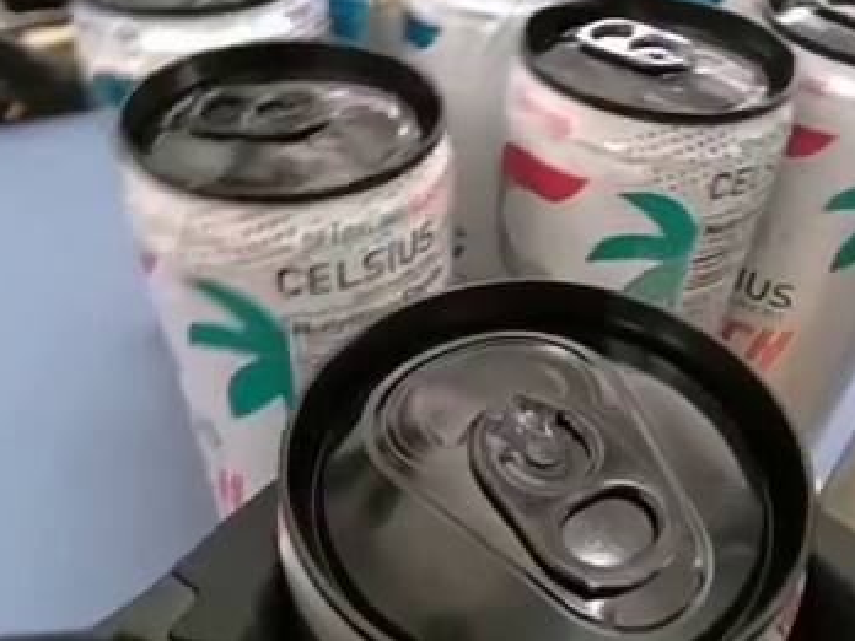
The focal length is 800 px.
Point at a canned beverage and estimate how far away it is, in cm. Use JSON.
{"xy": [541, 492], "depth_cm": 8.6}
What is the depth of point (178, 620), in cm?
6.7
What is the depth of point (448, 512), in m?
0.085
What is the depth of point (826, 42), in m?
0.167
